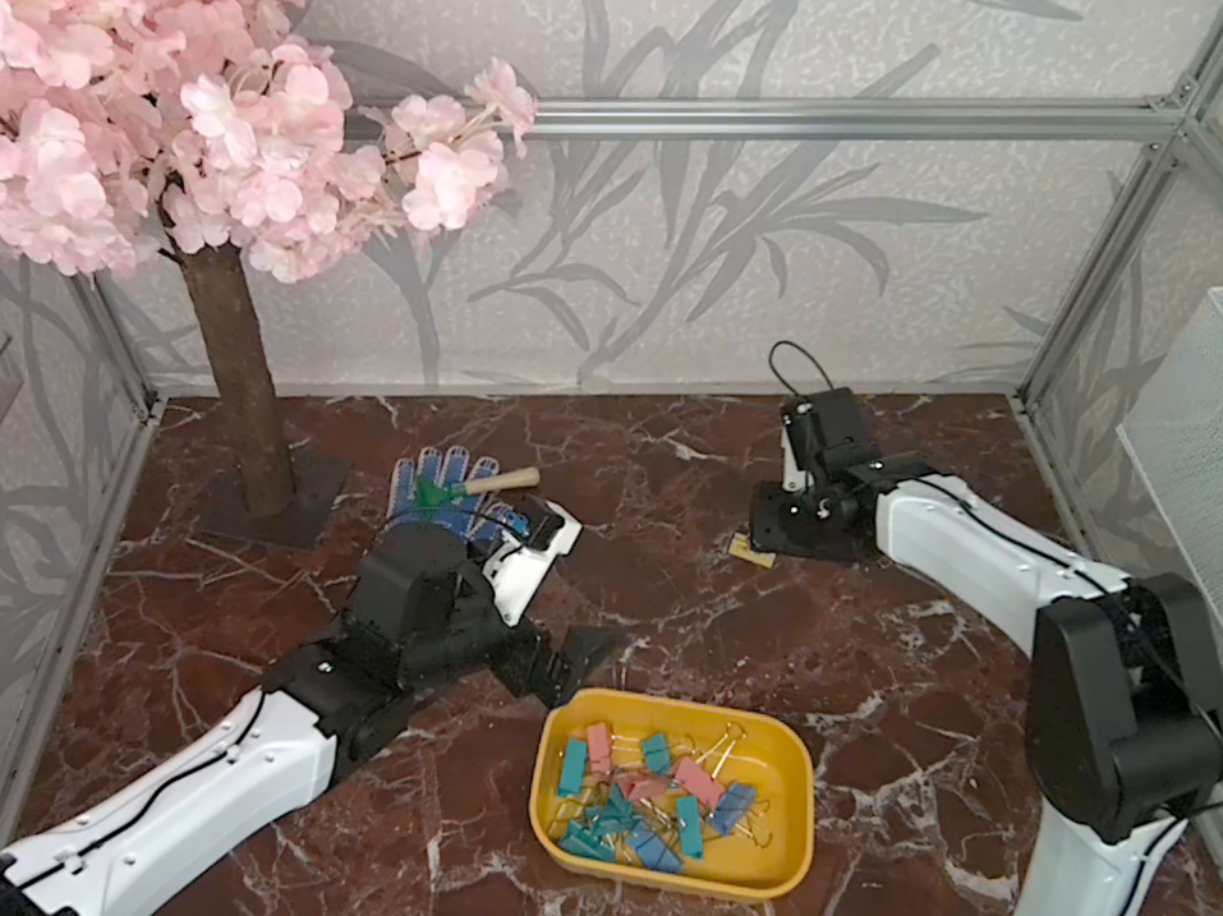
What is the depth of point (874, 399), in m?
1.231
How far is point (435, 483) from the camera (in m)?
1.138
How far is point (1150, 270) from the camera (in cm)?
105.1
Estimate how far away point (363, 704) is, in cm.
58.7
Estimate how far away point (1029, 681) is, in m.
0.540
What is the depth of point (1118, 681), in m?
0.510
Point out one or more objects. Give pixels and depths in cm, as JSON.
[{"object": "yellow plastic storage tray", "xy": [772, 754], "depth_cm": 90.2}, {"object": "teal binder clip", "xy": [574, 765], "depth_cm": 88.9}, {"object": "blue binder clip", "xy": [739, 796], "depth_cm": 87.8}, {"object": "pink binder clip", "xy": [698, 781], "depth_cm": 87.1}, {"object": "green wooden-handled garden tool", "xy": [431, 498], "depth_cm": 111.9}, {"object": "blue dotted work glove", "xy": [433, 483], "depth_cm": 113.7}]
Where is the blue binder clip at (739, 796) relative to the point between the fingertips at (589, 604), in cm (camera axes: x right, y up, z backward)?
14.4, -19.1, -8.9
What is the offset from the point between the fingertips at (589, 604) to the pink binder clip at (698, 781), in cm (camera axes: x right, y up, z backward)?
10.4, -17.5, -8.2
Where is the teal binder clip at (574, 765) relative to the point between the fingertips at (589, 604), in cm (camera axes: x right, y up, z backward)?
-1.0, -16.6, -10.1
